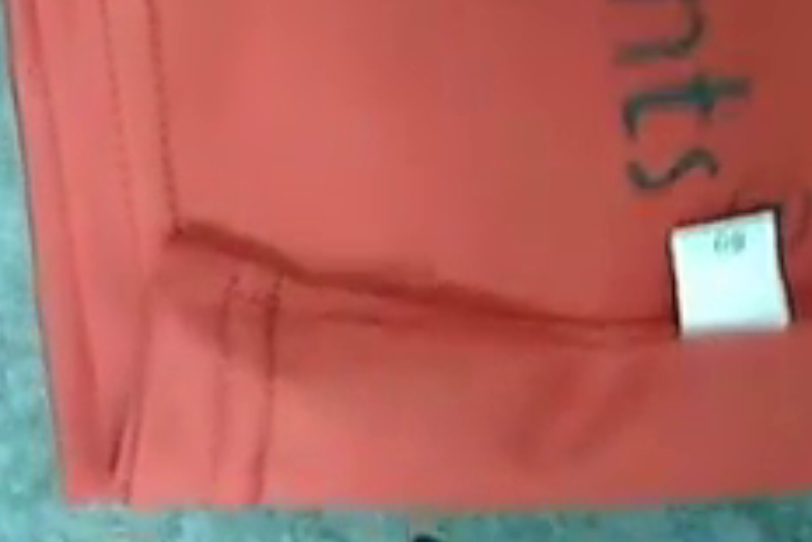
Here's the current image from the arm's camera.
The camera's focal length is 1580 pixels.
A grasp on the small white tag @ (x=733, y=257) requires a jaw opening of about 1.5 centimeters.
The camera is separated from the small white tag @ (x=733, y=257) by 22.5 centimeters.
